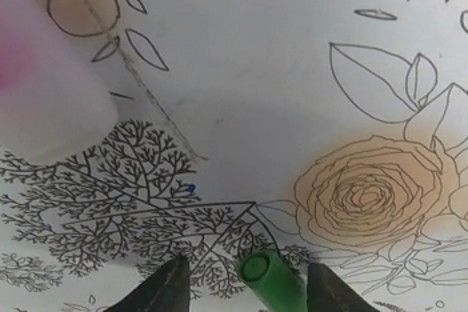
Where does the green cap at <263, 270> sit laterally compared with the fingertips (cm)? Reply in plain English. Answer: Estimate: 0.5 cm to the right.
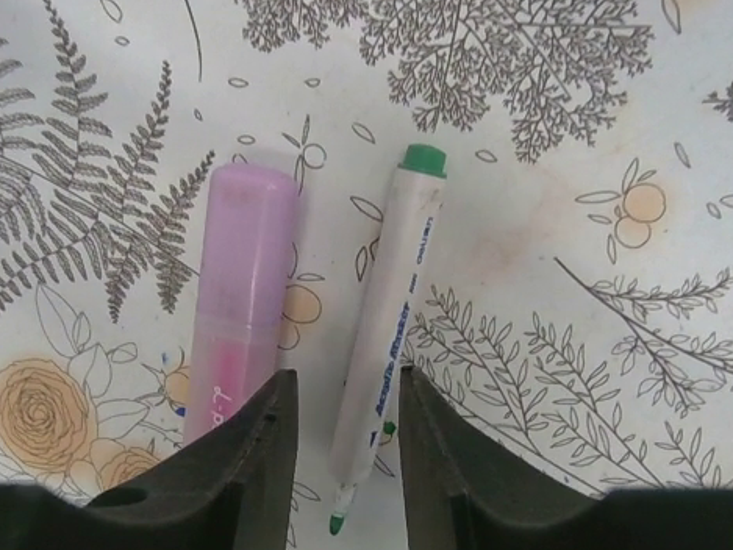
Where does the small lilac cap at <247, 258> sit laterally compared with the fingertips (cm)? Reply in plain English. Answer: Estimate: 2.6 cm to the left.
